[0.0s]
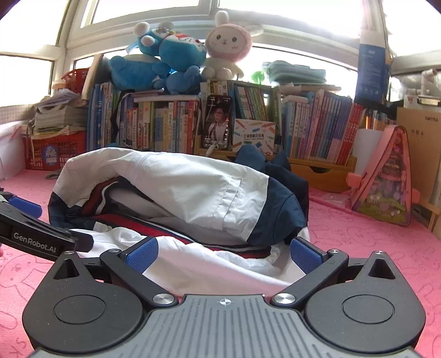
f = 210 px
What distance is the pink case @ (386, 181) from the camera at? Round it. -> 0.39 m
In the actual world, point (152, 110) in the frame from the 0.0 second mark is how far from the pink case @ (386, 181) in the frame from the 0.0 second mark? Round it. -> 0.67 m
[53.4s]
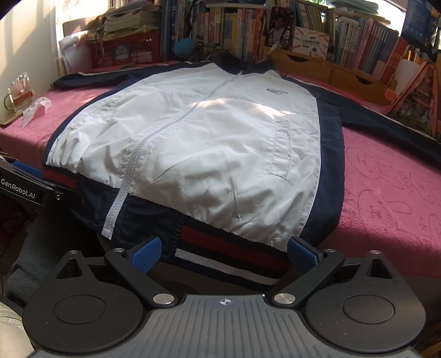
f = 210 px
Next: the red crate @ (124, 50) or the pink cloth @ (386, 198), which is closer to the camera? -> the pink cloth
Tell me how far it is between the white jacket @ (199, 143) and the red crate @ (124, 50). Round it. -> 0.74 m
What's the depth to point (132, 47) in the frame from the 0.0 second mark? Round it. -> 0.53 m
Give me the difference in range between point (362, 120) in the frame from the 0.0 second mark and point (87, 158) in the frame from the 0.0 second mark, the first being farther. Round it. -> 0.25 m
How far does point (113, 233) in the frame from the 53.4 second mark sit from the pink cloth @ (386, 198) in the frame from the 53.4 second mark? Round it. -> 0.31 m
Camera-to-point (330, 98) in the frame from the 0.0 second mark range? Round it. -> 0.53 m
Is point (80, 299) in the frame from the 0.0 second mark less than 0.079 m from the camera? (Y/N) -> Y
